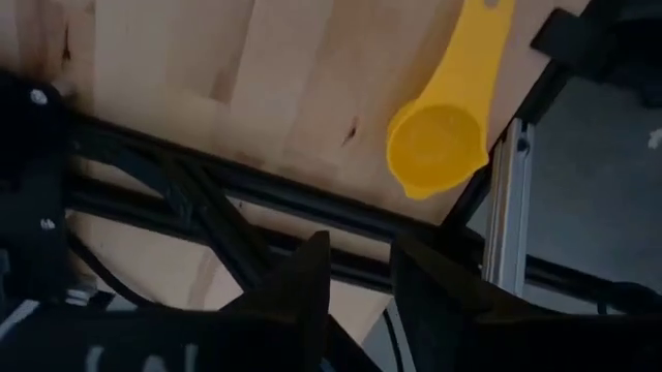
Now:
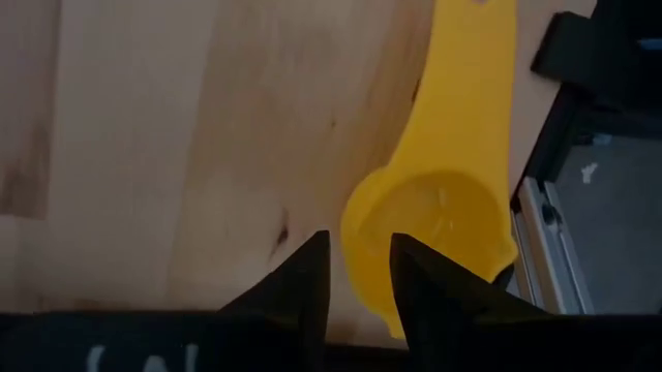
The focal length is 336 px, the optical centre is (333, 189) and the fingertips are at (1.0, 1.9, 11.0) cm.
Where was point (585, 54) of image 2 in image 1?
[571, 41]
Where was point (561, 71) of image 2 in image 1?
[551, 51]
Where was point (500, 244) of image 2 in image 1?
[478, 156]
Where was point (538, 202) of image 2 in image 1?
[517, 136]
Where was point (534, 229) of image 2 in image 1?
[508, 154]
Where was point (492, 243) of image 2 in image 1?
[474, 155]
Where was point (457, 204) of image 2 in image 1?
[458, 128]
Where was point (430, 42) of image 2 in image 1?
[456, 25]
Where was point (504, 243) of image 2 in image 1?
[480, 156]
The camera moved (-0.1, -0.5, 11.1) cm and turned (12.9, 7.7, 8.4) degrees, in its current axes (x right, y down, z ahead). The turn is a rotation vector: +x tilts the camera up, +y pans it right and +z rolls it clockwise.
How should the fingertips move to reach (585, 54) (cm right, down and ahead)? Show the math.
Same point in image 1: (571, 41)
Lens distortion: small
With the camera's turn undone = (571, 41) rotated by (-12.9, -7.7, -8.4) degrees = (480, 107)
Disparity in x = 480 - 585 = -105 px
Pixels from centre = 480 - 333 = 147 px
Depth = (focal length * move right - pixels from centre * move ahead) / disparity = (336 * (-0.1) - 147 * 11.1) / (-105) = (-33.6 - 1631.7) / (-105) = -1665.3 / (-105) = 15.9 cm
Right of the camera ≈ 12.2 cm
Down from the camera ≈ -6.5 cm
From the fingertips = (right, down, depth) - fingertips = (12.2, -6.5, 15.9) - (1.0, 1.9, 11.0) = (11.2, -8.4, 4.9) cm
Between the fingers? no
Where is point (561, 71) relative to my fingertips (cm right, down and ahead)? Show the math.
Same point in image 1: (551, 51)
Lens distortion: small
With the camera's turn undone = (551, 51) rotated by (-12.9, -7.7, -8.4) degrees = (466, 116)
Disparity in x = 466 - 561 = -95 px
Pixels from centre = 466 - 333 = 133 px
Depth = (focal length * move right - pixels from centre * move ahead) / disparity = (336 * (-0.1) - 133 * 11.1) / (-95) = (-33.6 - 1476.3) / (-95) = -1509.9 / (-95) = 15.9 cm
Right of the camera ≈ 10.9 cm
Down from the camera ≈ -5.7 cm
From the fingertips = (right, down, depth) - fingertips = (10.9, -5.7, 15.9) - (1.0, 1.9, 11.0) = (9.9, -7.6, 4.9) cm
Between the fingers? no
